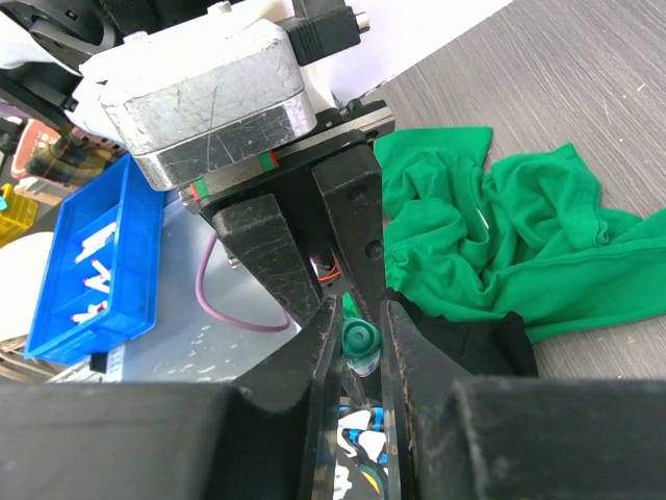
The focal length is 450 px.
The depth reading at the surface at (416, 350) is 9.7 cm.
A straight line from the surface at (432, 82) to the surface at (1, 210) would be 328.3 cm long.
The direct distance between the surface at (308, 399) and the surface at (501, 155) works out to 49.7 cm.
